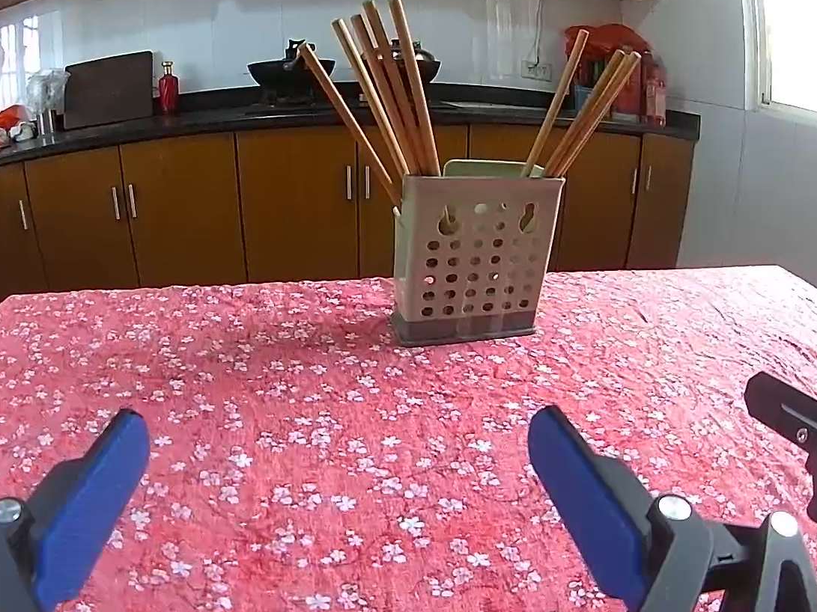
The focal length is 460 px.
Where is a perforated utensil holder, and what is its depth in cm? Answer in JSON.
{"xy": [473, 228], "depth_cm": 34.3}
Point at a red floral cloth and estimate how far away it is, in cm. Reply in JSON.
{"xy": [340, 562], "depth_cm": 19.6}
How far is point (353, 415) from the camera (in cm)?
30.3
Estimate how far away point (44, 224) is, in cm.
135.3
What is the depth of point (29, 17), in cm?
150.3
